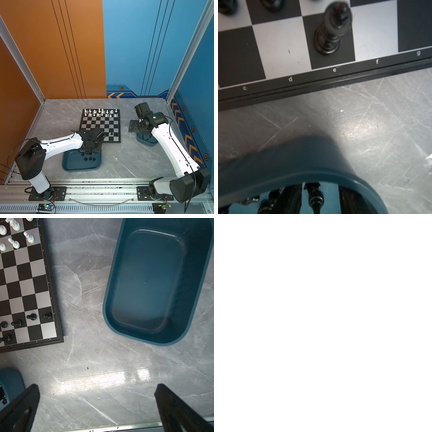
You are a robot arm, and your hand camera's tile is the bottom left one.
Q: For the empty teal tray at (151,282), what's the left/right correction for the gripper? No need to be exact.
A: Best guess: 133 mm right.
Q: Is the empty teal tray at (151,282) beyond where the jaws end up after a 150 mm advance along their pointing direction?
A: yes
